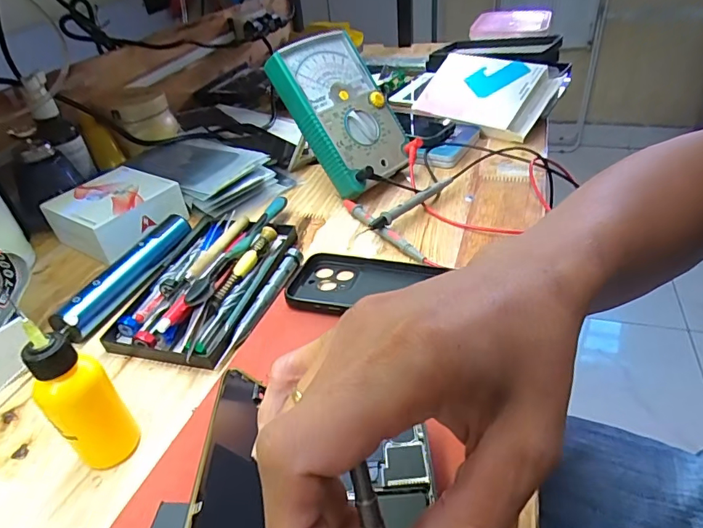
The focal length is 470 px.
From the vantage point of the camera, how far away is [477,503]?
0.136 meters

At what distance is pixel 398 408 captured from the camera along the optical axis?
0.396 ft

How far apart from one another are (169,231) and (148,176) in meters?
0.097

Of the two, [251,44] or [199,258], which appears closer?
[199,258]

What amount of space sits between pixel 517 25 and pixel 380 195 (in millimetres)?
610

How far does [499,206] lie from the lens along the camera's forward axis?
481 mm

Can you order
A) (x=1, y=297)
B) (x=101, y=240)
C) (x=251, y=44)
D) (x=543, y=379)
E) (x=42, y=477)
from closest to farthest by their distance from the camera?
(x=543, y=379) → (x=42, y=477) → (x=1, y=297) → (x=101, y=240) → (x=251, y=44)

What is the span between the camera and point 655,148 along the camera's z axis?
0.308 meters

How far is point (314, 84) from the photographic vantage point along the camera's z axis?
0.493 metres

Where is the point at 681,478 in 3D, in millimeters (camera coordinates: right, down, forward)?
(255, 166, 362)

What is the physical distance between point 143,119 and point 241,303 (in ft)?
1.201

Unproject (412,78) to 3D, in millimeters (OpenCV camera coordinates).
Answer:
(111, -338, 851)

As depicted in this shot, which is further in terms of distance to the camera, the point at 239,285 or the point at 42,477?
the point at 239,285

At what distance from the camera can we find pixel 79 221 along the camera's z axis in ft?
1.479

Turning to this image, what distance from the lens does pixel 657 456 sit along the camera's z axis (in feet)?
1.250

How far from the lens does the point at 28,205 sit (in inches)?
19.99

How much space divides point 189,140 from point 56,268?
226 mm

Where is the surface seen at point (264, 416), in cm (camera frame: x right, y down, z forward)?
(-3.5, 6.1, 18.6)

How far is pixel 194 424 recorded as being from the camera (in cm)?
29.5

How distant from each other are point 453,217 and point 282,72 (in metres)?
0.230

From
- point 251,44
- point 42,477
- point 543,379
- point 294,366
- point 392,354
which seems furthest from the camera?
point 251,44

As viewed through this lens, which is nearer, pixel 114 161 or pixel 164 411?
pixel 164 411

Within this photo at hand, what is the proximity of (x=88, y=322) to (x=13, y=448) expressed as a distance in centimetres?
10.1
